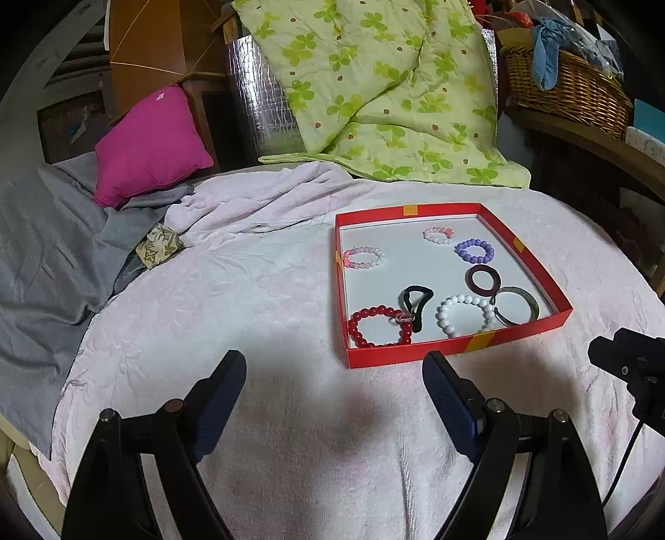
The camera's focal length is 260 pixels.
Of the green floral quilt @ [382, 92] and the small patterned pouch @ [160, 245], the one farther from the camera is the green floral quilt.
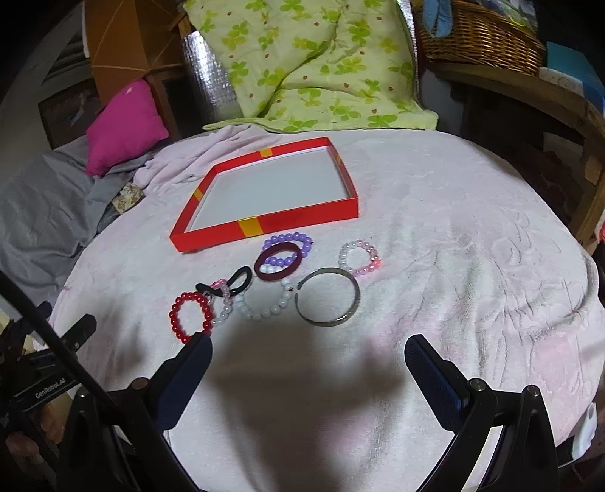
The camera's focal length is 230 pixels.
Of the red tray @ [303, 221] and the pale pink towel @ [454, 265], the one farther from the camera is the red tray.
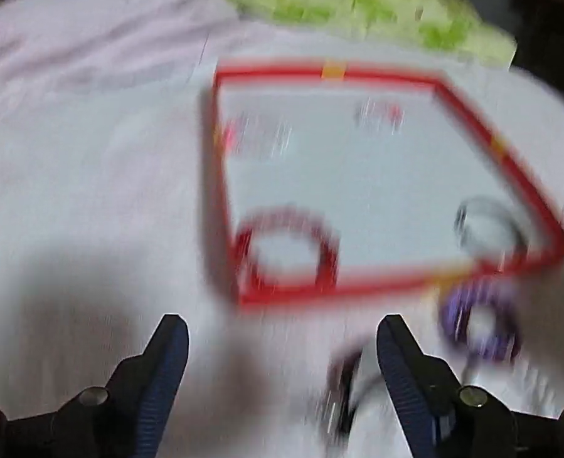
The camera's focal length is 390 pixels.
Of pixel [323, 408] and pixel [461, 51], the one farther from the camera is pixel [461, 51].
